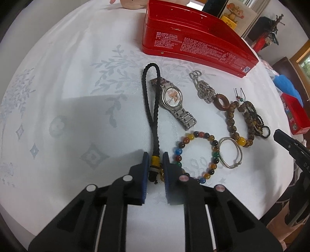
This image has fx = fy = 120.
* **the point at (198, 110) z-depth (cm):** 16
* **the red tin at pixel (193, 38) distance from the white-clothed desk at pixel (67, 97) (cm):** 21
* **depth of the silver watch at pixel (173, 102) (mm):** 143
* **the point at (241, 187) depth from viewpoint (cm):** 13
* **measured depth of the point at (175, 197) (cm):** 6
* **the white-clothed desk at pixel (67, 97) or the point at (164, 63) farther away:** point at (164, 63)
